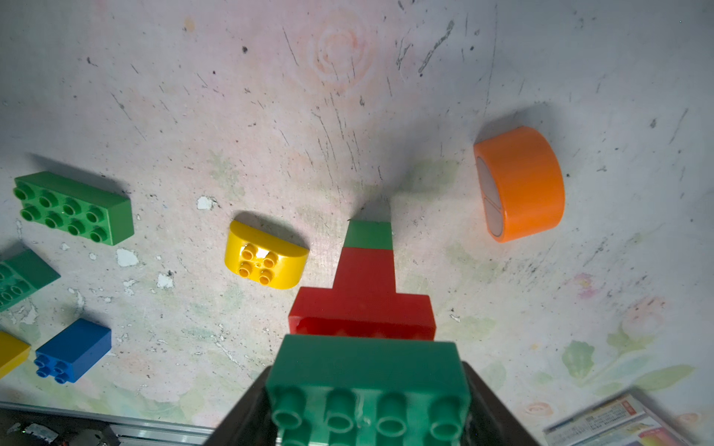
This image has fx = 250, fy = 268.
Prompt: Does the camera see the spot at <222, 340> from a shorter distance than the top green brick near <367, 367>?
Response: nope

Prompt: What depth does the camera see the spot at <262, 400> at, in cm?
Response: The spot at <262, 400> sits about 7.6 cm away.

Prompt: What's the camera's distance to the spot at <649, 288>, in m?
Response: Its depth is about 0.202 m.

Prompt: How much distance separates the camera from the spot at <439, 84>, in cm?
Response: Close to 15.5 cm.

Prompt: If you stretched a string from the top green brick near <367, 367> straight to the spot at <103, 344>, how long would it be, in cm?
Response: My estimate is 33.4 cm.

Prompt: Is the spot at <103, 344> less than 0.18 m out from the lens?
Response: nope

